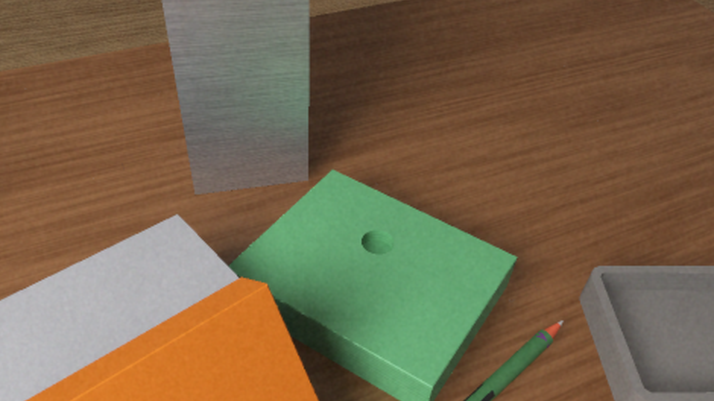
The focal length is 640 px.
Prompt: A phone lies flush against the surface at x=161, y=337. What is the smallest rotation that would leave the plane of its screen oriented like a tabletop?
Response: 35°

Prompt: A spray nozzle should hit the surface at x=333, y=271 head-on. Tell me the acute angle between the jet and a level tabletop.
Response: 90°

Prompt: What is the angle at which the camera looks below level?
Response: 43°

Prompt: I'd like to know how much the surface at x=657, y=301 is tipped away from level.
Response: 0°

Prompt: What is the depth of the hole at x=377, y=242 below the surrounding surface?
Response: 0.3 inches

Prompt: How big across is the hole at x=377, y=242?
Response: 0.6 inches

